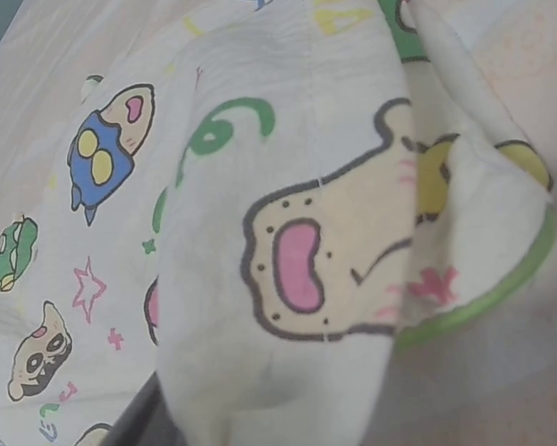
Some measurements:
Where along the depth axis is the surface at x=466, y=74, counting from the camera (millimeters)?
87 millimeters

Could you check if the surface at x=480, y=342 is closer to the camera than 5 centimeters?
no

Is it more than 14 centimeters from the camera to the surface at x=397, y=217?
no

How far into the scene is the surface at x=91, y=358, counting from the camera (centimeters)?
12.6 centimeters

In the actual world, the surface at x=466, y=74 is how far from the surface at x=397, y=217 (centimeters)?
5.0 centimeters

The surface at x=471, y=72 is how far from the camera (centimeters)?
8.7 centimeters

